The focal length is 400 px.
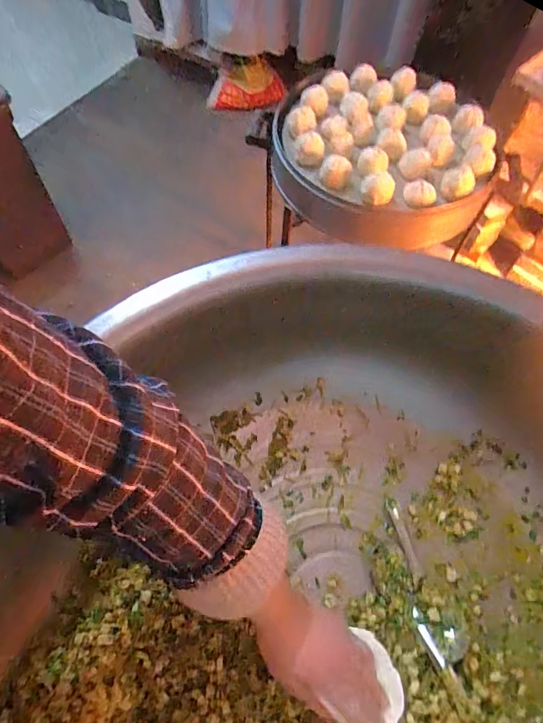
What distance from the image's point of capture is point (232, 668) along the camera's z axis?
40.4 cm

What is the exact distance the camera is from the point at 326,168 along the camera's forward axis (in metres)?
0.895

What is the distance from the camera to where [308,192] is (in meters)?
0.900

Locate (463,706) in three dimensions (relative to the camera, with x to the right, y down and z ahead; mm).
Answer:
(187, 337, 388)

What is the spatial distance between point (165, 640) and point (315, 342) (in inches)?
14.56

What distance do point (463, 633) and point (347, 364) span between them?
330 mm

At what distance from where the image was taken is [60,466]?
0.200 metres

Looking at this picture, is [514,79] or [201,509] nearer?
[201,509]

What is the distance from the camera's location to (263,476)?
1.696 ft

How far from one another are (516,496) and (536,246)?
1237mm

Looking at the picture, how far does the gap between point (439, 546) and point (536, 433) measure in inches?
7.33

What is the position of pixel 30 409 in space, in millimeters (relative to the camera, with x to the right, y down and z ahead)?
(-110, 22, 182)

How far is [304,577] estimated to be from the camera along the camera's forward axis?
18.34 inches

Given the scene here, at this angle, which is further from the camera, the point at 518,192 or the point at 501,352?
the point at 518,192

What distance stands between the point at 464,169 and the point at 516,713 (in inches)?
36.42

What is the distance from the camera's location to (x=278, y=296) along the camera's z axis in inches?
18.60

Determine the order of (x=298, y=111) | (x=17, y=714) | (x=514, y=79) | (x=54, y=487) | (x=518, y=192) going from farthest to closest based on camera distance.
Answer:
(x=518, y=192), (x=514, y=79), (x=298, y=111), (x=17, y=714), (x=54, y=487)

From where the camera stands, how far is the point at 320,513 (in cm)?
50.2

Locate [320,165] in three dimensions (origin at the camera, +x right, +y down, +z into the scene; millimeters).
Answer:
(113, -451, 913)

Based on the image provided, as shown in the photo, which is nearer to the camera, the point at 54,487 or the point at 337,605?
the point at 54,487

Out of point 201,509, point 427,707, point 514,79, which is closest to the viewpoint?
point 201,509

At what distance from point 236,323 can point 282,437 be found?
0.169 m

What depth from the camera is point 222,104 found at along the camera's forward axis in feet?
7.122
